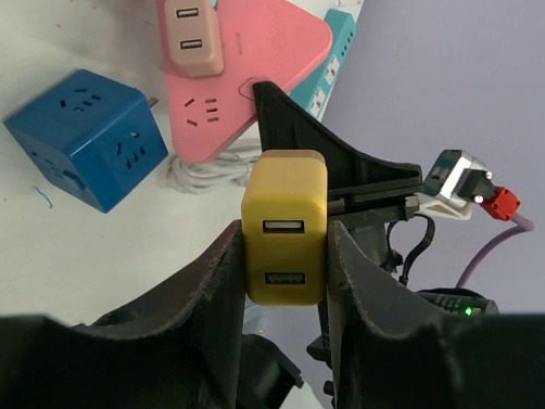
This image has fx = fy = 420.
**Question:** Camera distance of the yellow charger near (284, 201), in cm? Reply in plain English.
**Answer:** In camera coordinates, the yellow charger near (284, 201) has a depth of 12.3 cm.

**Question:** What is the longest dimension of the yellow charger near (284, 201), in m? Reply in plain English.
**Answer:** From one end to the other, the yellow charger near (284, 201) is roughly 0.051 m.

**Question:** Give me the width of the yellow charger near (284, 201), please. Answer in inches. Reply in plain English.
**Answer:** Width-wise, the yellow charger near (284, 201) comes in at 1.0 in.

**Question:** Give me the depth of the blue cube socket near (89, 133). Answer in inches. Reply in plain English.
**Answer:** Along the camera's viewing axis, the blue cube socket near (89, 133) is 9.2 in out.

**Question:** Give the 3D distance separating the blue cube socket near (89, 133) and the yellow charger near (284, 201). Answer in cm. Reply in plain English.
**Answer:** The 3D distance between the blue cube socket near (89, 133) and the yellow charger near (284, 201) comes to 16.3 cm.

